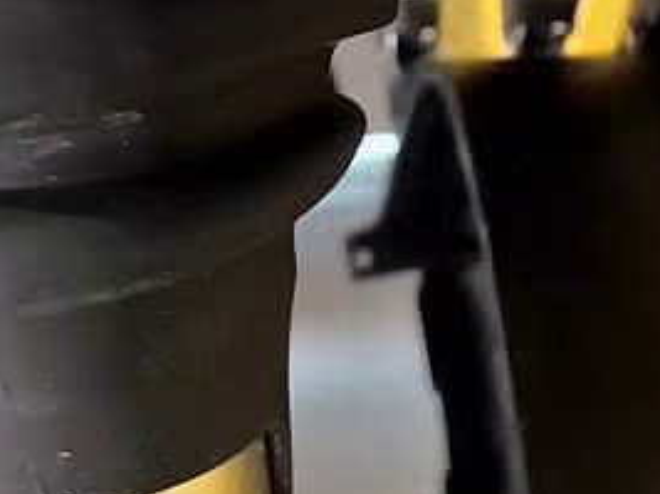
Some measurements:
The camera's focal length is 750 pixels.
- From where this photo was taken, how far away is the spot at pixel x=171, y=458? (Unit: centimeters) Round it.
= 8
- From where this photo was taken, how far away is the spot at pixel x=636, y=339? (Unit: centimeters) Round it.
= 10
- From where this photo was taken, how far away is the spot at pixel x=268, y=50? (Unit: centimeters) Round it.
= 6
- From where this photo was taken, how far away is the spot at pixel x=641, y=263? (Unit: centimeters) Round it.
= 10
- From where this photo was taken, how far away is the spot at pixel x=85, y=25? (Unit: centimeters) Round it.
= 5
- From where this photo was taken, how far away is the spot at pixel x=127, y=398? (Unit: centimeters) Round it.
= 7
